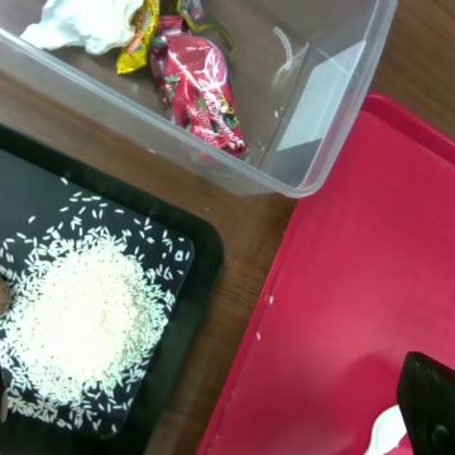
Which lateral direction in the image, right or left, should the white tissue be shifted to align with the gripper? right
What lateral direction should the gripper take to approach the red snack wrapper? left
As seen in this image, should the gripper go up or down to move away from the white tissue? down
